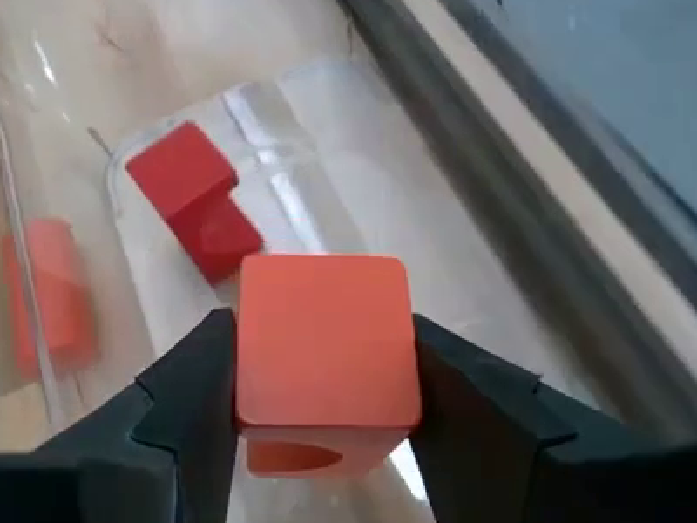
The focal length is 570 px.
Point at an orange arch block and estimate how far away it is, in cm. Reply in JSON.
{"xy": [324, 384], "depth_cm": 9.1}
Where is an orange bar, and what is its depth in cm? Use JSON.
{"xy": [61, 295], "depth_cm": 23.2}
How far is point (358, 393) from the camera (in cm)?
9.1
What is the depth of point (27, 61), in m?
0.325
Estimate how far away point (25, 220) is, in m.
0.277
